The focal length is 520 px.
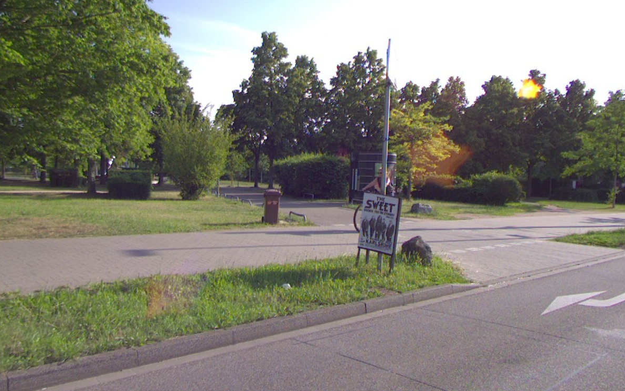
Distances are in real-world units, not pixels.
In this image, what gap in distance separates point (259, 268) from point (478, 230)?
9895mm

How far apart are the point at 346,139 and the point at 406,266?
3992cm

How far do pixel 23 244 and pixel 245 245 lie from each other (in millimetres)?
3869

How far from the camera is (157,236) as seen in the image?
1022 cm

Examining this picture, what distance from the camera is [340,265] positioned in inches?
323

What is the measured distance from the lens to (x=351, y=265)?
27.3ft

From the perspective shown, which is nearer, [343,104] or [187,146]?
[187,146]

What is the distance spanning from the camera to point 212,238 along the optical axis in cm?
1034

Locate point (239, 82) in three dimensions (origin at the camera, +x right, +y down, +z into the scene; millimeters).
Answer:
(-6582, -9733, 46037)

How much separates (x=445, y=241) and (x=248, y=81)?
3682cm

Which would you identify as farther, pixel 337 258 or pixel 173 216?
pixel 173 216

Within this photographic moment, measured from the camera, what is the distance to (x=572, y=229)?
58.5ft

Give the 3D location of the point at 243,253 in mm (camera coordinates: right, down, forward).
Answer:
(-1208, 975, 9028)

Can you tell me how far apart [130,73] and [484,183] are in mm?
30404

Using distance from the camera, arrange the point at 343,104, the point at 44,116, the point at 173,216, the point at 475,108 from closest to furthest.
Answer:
the point at 44,116 < the point at 173,216 < the point at 343,104 < the point at 475,108

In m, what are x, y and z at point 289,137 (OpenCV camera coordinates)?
(-2.18, -5.11, 47.63)

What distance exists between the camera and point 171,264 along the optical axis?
771cm

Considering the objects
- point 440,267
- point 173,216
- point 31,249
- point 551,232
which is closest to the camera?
point 31,249

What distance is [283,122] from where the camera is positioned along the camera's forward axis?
44.0 meters

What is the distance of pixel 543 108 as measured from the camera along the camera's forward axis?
5573 cm

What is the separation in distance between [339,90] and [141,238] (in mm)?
47307

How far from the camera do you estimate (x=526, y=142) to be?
57122 mm
